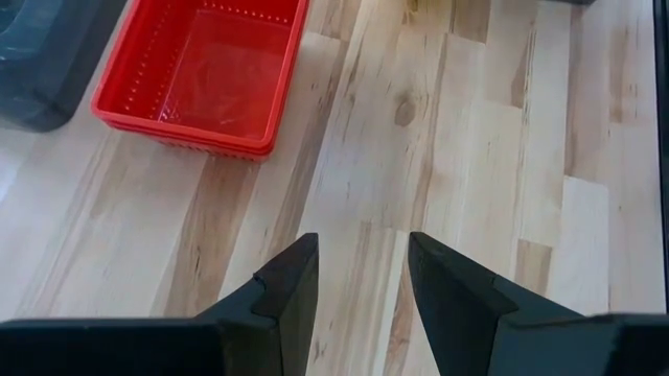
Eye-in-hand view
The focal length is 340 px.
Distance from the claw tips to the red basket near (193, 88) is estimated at 10 inches.
